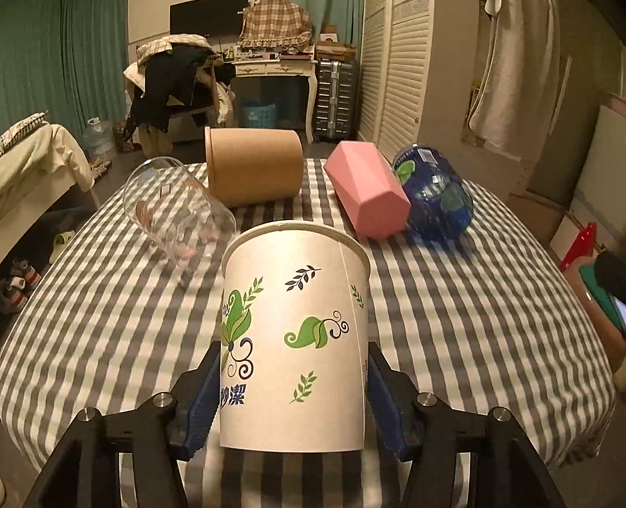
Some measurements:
Give a pixel on a white paper cup, and its distance along the optical axis in inches.
(293, 338), 3.2 in
Locate a pink faceted cup with one point.
(368, 194)
Where in the image do you see a brown paper tub, and how far from the camera (in inches)?
(255, 165), 9.0 in
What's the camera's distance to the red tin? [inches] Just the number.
red tin not visible
